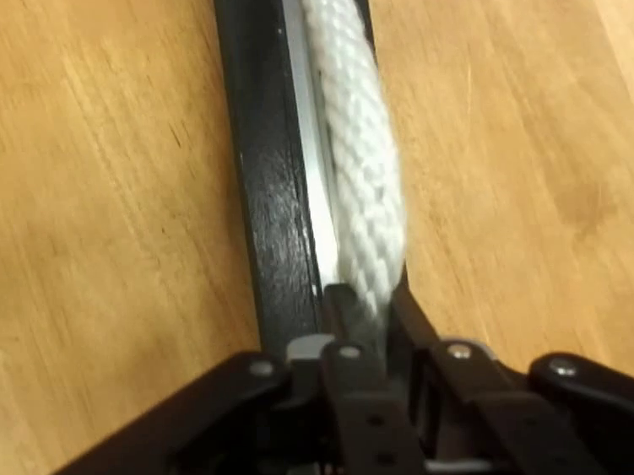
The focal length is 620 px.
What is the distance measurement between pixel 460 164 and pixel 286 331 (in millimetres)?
155

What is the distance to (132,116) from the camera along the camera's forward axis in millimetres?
299

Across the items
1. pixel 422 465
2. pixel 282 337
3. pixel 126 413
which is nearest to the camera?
pixel 422 465

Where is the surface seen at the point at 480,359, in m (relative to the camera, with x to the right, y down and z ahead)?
(0.033, 0.025, 0.129)

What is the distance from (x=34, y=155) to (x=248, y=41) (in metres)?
0.12

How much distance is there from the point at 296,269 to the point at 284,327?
0.97 inches

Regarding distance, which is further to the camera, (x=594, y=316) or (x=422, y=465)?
(x=594, y=316)

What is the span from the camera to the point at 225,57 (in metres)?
0.26

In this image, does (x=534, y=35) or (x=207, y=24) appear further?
(x=534, y=35)

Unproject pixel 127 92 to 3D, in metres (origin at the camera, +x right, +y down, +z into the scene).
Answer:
(-0.093, -0.071, 0.300)

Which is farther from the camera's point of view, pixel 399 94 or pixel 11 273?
pixel 399 94

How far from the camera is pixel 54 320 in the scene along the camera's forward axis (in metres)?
0.28

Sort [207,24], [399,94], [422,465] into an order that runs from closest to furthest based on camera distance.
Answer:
[422,465] → [207,24] → [399,94]

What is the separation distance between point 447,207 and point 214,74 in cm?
14.3

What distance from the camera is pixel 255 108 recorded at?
0.839ft

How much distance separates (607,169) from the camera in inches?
15.04

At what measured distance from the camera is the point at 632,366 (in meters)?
0.38

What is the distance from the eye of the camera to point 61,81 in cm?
29.0

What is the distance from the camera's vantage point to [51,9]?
29.2 centimetres

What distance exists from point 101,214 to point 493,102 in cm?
22.4

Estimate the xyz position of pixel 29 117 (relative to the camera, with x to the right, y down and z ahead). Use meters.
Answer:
(-0.136, -0.057, 0.284)

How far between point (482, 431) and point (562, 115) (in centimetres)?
31.5

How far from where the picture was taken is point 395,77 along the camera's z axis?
0.35 m
